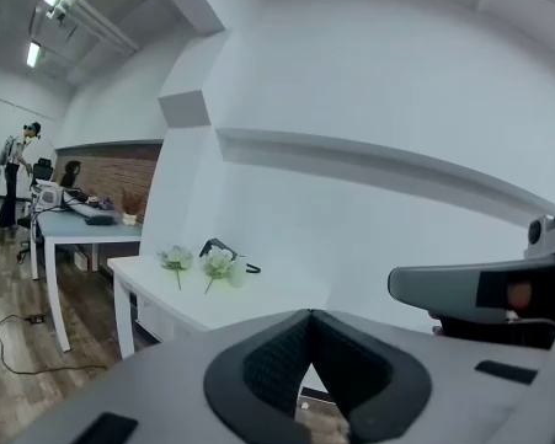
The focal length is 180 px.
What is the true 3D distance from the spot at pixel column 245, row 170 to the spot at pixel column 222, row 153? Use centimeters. 19.5
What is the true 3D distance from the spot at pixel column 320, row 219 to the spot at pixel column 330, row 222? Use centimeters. 5.3
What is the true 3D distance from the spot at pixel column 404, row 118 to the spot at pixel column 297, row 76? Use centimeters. 60.7
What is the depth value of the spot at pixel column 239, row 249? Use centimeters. 108.1
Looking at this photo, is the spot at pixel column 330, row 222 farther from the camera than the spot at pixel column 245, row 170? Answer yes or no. No
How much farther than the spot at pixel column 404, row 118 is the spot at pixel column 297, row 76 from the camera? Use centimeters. 19.8
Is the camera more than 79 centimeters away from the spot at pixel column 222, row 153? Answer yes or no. Yes
